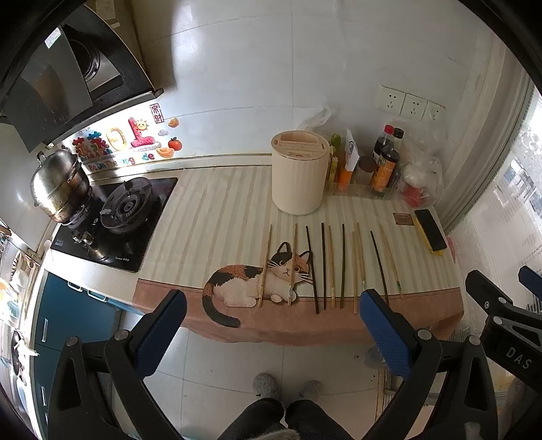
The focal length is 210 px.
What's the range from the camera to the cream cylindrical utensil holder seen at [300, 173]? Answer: It's 0.436 meters away.
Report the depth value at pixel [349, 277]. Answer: About 0.421 meters from the camera.
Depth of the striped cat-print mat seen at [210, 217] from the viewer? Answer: 0.556 meters or so.
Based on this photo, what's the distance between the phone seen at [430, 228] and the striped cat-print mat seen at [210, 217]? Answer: Best guess: 0.626 meters.
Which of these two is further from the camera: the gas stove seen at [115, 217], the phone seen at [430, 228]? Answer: The gas stove is further away.
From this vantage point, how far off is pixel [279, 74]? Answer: It's 0.448 meters away.
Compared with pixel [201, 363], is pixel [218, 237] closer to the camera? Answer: yes
